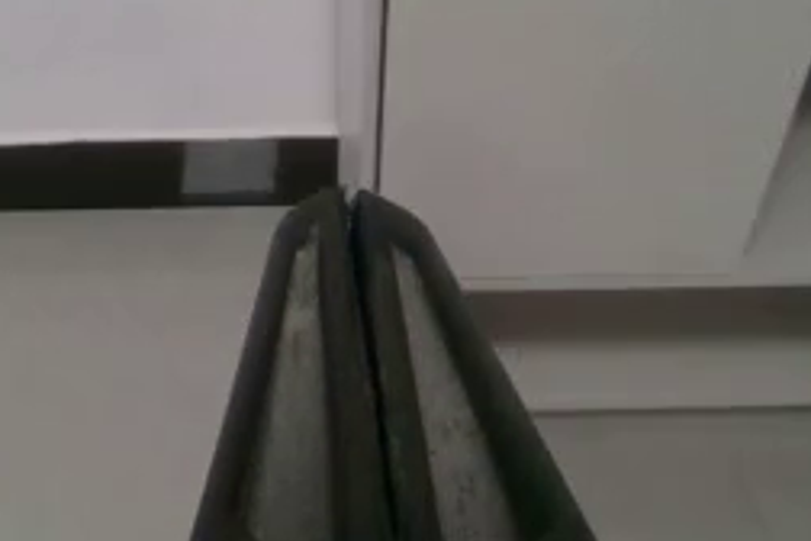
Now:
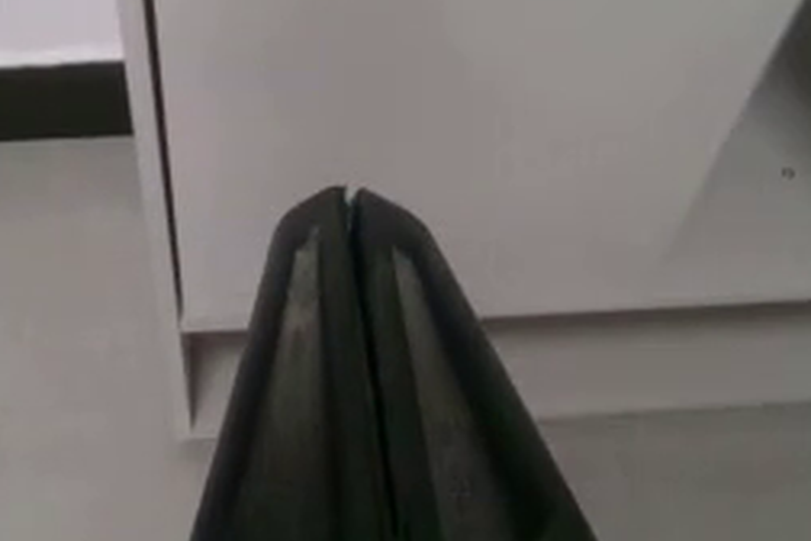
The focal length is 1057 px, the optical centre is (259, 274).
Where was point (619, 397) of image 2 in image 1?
[724, 389]
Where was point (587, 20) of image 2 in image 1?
[684, 18]
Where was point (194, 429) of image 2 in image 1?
hidden
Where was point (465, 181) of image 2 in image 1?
[597, 154]
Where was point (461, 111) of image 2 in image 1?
[595, 91]
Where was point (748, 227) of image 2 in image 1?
out of view
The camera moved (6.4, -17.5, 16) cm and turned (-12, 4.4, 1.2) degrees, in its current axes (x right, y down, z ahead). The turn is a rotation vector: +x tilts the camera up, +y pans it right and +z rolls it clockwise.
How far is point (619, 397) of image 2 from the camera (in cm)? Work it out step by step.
In image 1: (724, 389)
Lens distortion: small
Corrected for the turn = (724, 389) rotated by (12, -4.4, -1.2) degrees = (630, 158)
Parallax in y = 158 - 397 = -239 px
Pixels from centre = 158 - 274 = -116 px
Depth = (focal length · move down - pixels from centre · move ahead) / parallax = (1057 · (-17.5) - (-116) · 16) / (-239) = (-18497.5 - (-1856)) / (-239) = -16641.5 / (-239) = 69.6 cm
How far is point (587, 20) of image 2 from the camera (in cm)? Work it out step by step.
In image 1: (684, 18)
Lens distortion: small
Corrected for the turn = (684, 18) rotated by (12, -4.4, -1.2) degrees = (613, -230)
Parallax in y = -230 - 20 = -250 px
Pixels from centre = -230 - 274 = -504 px
Depth = (focal length · move down - pixels from centre · move ahead) / parallax = (1057 · (-17.5) - (-504) · 16) / (-250) = (-18497.5 - (-8064)) / (-250) = -10433.5 / (-250) = 41.7 cm
